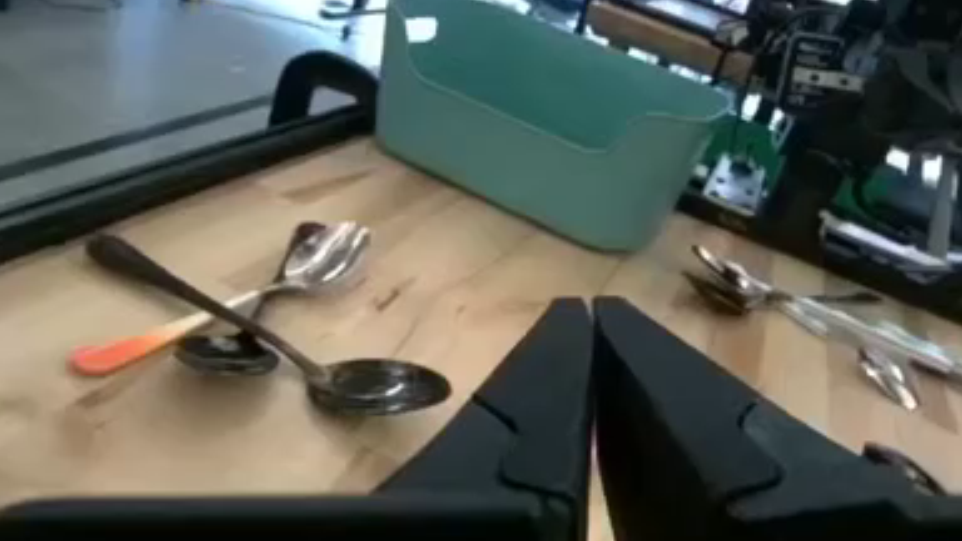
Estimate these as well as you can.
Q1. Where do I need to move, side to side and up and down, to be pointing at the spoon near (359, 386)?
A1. Adjust 7.8 cm left and 14.3 cm down.

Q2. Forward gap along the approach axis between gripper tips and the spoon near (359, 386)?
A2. Estimated 20.5 cm.

